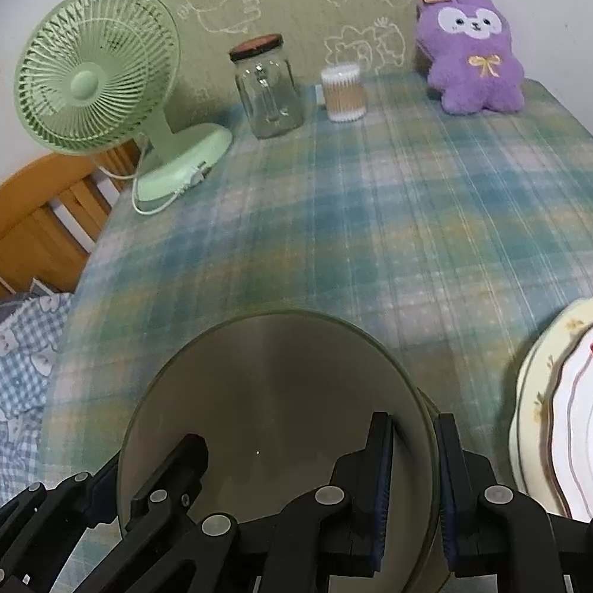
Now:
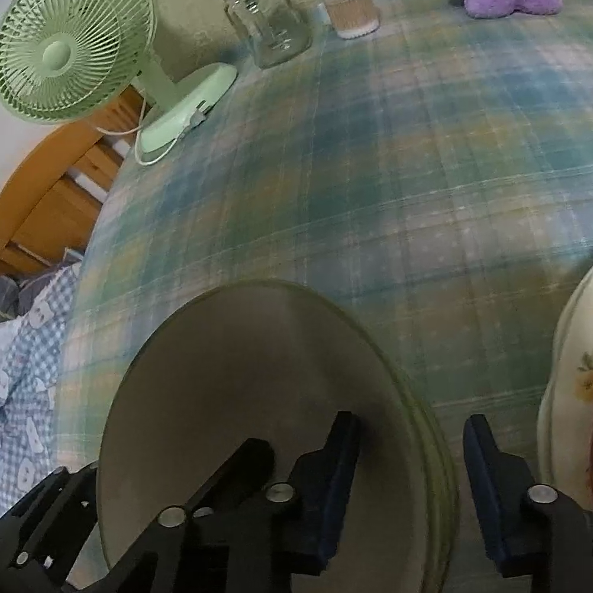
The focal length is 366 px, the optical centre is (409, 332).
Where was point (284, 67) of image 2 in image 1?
[280, 141]
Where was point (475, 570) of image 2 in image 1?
hidden
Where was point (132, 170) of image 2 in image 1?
[127, 216]
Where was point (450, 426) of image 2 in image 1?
hidden
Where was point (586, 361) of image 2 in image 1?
[539, 397]
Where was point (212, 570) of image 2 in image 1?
on the gripper
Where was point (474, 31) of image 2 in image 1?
[449, 128]
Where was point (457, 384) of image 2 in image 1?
hidden
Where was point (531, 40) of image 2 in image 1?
[497, 140]
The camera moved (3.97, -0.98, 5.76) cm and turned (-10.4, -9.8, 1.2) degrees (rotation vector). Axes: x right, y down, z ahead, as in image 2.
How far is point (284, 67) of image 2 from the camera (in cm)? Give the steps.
Same point in image 1: (280, 141)
Lens distortion: too large to triangulate
Estimated depth ≈ 33.0 cm
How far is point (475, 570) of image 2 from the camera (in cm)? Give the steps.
Same point in image 1: hidden, so can't triangulate
Estimated depth ≈ 14.3 cm
